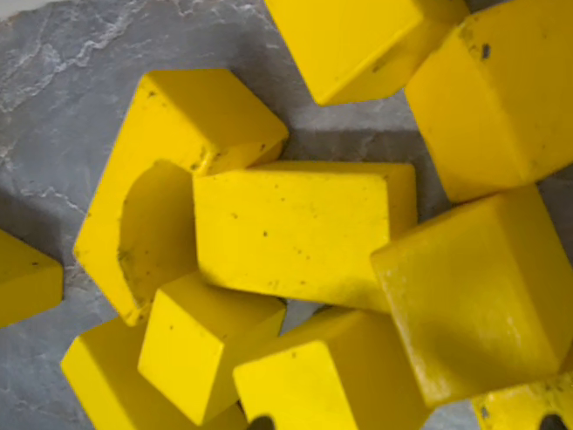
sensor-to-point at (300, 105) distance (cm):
16
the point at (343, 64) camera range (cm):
11
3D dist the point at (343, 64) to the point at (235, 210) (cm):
6
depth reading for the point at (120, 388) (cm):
18
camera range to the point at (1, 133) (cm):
25
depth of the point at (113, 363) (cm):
18
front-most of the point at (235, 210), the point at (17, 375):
point at (235, 210)
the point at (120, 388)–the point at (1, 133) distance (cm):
12
